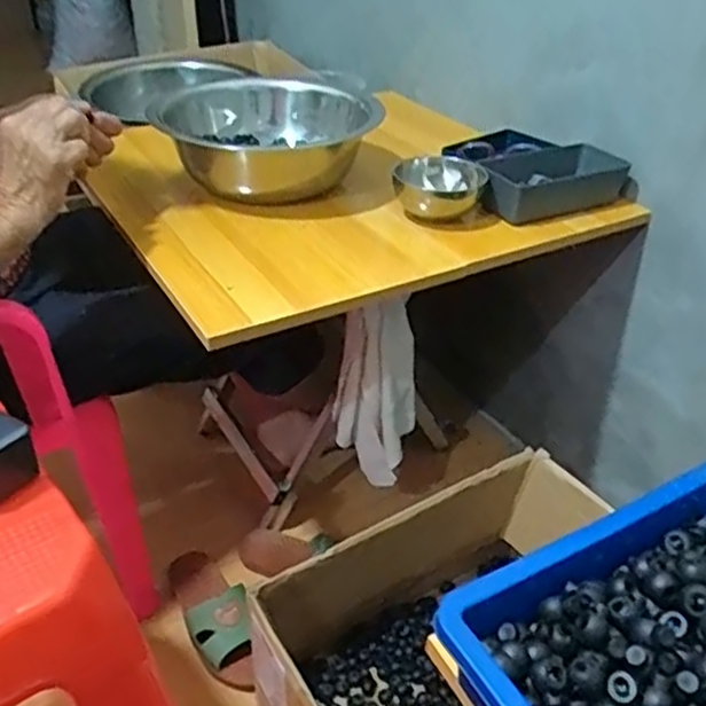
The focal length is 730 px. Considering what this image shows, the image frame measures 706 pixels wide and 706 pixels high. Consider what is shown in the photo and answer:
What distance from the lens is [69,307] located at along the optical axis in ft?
2.88

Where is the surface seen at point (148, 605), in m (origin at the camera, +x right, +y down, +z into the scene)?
(-0.289, 0.357, 1.026)

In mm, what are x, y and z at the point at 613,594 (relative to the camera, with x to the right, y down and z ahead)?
(142, 131, 394)

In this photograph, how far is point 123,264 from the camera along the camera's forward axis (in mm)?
901

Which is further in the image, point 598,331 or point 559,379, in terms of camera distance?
point 559,379

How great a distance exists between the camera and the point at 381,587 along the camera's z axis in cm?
92.3

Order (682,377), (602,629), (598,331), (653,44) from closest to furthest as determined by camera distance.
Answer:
(602,629), (653,44), (682,377), (598,331)

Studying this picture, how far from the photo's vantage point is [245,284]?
2.684 ft

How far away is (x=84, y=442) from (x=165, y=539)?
0.37 metres

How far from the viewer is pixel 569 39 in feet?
3.21

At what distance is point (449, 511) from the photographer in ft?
3.06

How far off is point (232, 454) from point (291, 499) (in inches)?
6.89

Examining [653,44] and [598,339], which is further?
[598,339]

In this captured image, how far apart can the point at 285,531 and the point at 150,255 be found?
523 millimetres

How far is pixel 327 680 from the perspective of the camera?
911mm

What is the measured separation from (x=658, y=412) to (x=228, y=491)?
688 millimetres

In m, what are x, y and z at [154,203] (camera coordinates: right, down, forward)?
(-0.256, -0.193, 0.935)

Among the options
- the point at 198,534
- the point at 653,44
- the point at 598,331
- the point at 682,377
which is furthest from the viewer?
the point at 198,534

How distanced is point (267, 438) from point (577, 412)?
508mm

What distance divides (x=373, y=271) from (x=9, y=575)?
0.55m

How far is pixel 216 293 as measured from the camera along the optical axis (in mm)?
801

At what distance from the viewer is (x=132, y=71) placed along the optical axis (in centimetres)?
133.1
